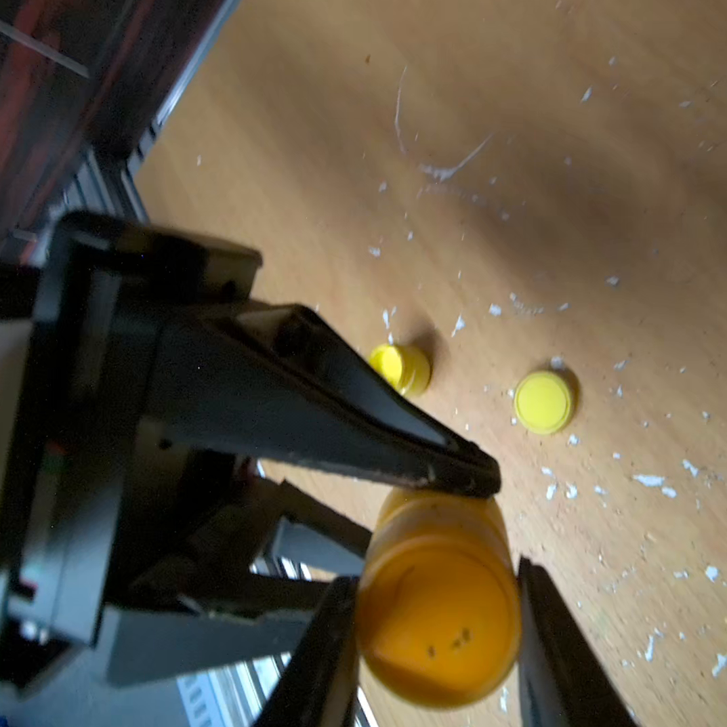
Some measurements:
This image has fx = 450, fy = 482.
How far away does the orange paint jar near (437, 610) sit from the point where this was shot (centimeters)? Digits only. 8.1
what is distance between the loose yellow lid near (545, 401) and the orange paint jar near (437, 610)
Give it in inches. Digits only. 7.3
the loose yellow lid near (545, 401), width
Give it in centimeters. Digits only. 3.2
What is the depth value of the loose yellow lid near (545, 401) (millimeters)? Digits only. 253
